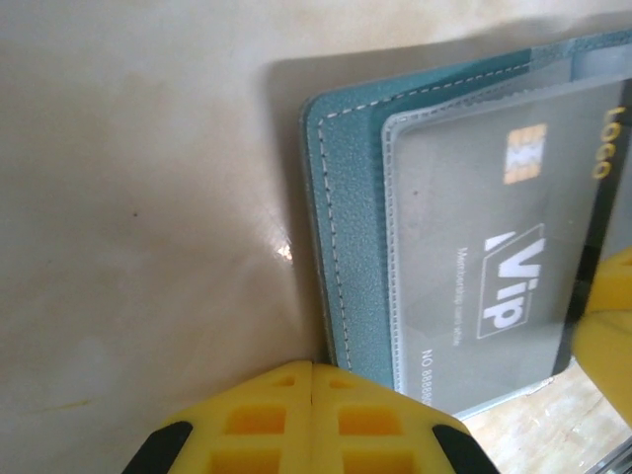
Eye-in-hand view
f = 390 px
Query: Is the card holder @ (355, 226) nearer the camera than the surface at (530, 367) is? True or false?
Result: true
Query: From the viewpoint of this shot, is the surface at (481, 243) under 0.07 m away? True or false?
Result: false
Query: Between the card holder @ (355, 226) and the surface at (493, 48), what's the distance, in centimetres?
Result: Around 5.3 cm.
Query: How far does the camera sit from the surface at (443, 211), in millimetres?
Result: It's about 78 mm away.
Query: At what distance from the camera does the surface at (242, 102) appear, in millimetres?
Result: That's 65 mm.
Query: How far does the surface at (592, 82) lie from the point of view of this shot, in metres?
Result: It's roughly 0.080 m from the lens.
